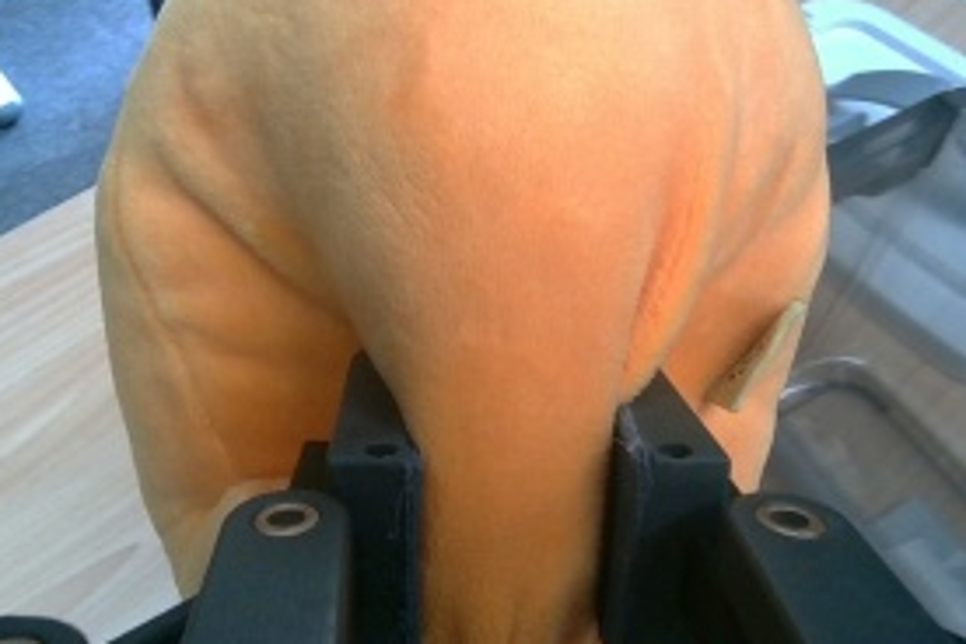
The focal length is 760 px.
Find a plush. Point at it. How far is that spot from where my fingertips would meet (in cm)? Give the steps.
Where the fingertips would meet: at (488, 425), depth ≈ 11.4 cm
Plush: at (467, 162), depth ≈ 7.4 cm
Ahead = object depth − fingertip depth = 7.4 − 11.4 = -4.0 cm
Right of the fingertips ≈ -0.5 cm
Down from the fingertips ≈ -2.8 cm
Total distance = √(ahead² + right² + down²) = √((-4.0)² + (-0.5)² + (-2.8)²) = 4.9 cm
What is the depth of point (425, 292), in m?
0.078
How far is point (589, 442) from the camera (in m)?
0.084
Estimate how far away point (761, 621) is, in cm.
6.4
